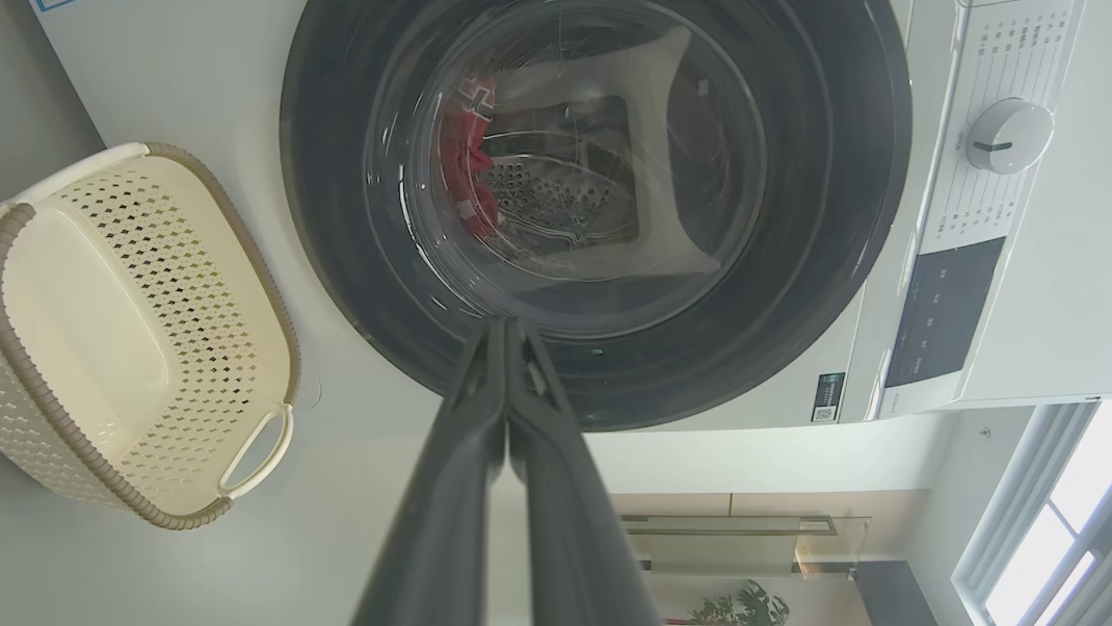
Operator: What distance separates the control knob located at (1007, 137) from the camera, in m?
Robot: It's 0.339 meters away.
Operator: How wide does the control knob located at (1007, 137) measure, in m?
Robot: I'd say 0.051 meters.
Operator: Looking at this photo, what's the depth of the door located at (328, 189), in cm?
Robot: Roughly 39.9 centimeters from the viewpoint.
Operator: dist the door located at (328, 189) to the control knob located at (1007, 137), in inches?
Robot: Around 19.5 inches.
